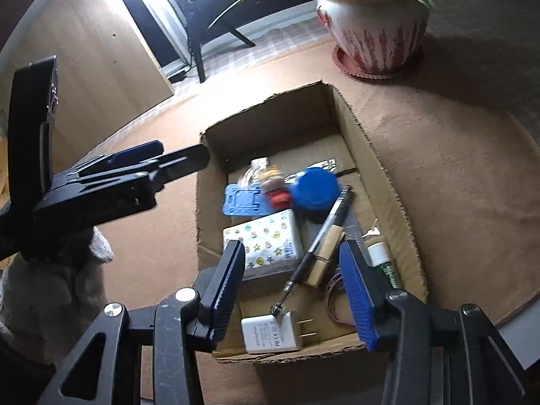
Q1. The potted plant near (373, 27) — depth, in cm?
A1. 25.5 centimetres

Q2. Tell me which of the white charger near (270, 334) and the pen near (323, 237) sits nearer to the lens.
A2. the white charger

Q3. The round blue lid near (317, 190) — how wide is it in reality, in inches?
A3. 1.8 inches

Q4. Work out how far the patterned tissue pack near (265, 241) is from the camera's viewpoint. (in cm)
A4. 22.9 centimetres

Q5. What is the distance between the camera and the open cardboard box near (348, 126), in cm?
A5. 26.2 centimetres

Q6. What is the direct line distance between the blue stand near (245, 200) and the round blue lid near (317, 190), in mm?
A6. 79 millimetres

